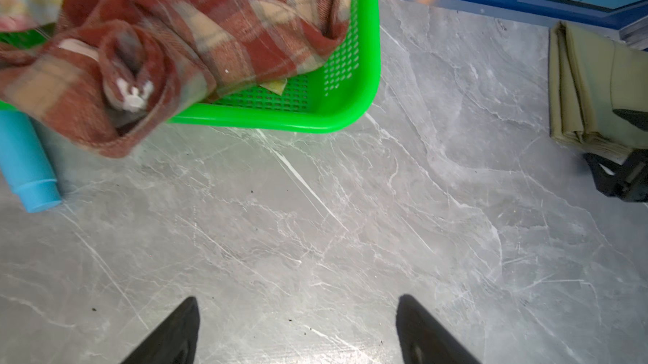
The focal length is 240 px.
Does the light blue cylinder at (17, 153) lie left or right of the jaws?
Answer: left
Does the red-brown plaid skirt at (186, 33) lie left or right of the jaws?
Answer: left
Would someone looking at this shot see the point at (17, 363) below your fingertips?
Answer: yes
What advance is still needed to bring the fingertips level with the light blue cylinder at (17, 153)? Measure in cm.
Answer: 14.7
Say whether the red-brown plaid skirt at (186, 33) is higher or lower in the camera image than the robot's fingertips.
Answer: higher
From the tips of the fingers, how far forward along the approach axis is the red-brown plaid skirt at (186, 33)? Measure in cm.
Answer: 18.0
